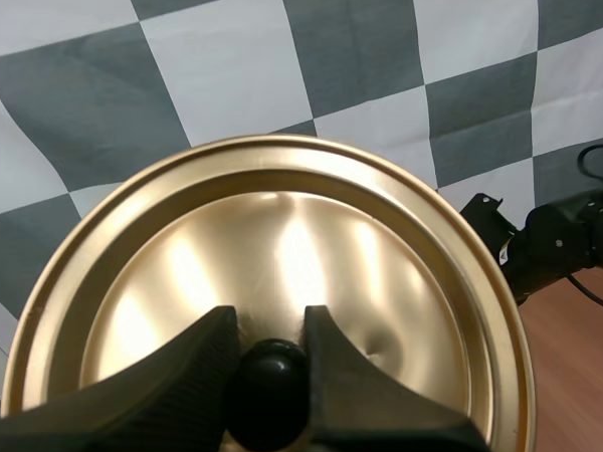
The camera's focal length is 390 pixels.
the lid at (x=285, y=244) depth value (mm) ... 148
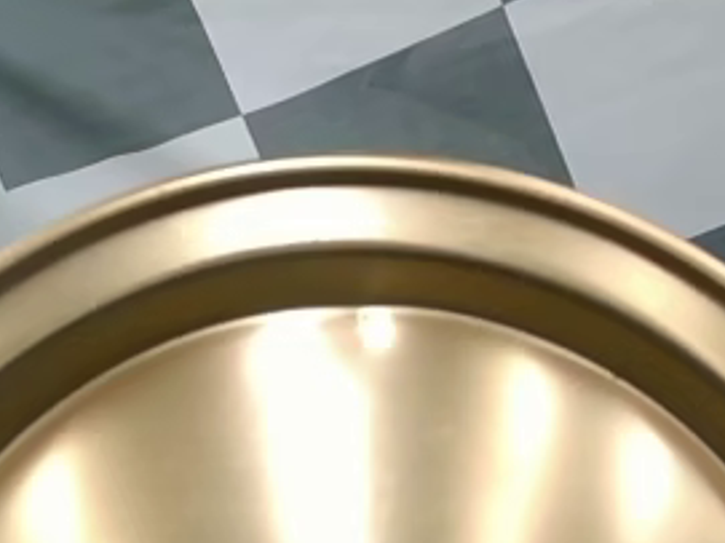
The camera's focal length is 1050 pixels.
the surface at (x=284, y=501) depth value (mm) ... 144
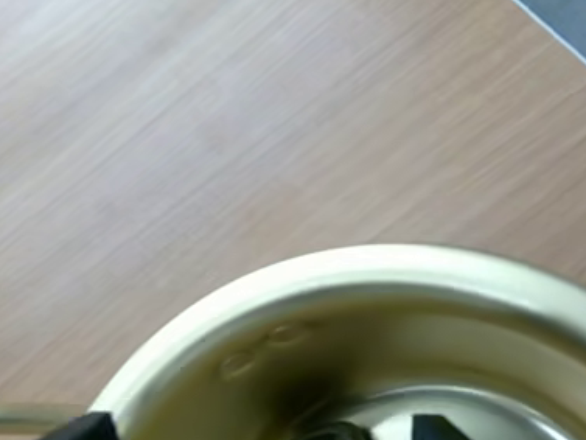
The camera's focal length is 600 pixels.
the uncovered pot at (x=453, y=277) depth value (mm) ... 119
